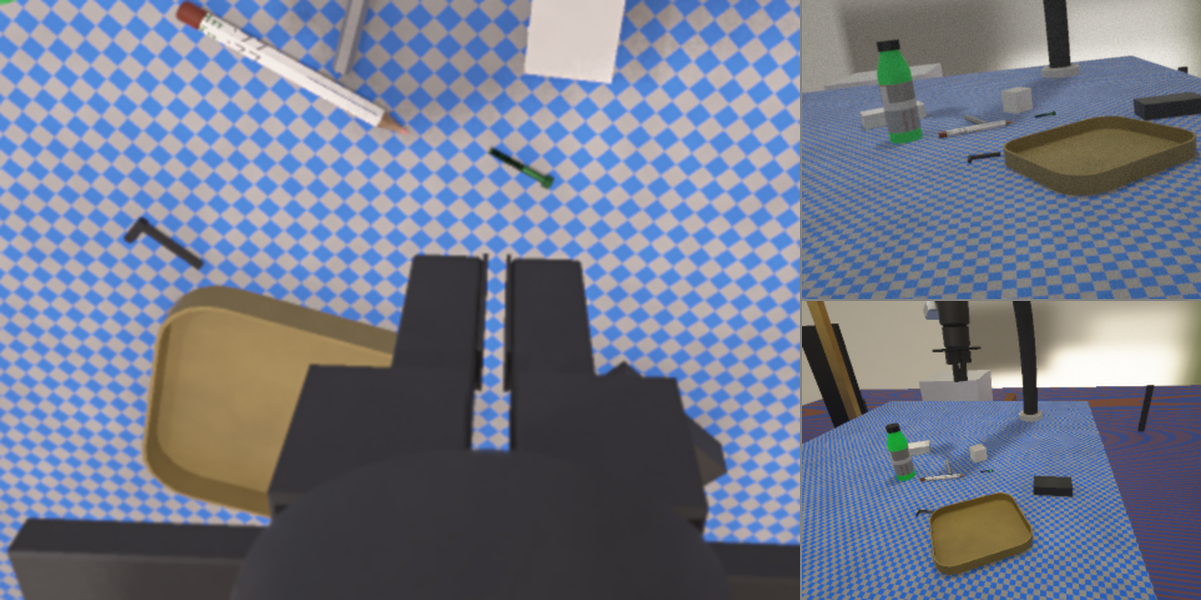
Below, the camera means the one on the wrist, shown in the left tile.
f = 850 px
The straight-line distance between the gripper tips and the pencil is 23.2 centimeters.
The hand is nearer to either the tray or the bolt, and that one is the bolt.
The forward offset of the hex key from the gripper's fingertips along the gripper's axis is 21.8 centimeters.
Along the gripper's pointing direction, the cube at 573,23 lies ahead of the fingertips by 17.8 centimeters.
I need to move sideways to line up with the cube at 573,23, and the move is 2.6 centimeters right.
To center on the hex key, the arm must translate left.
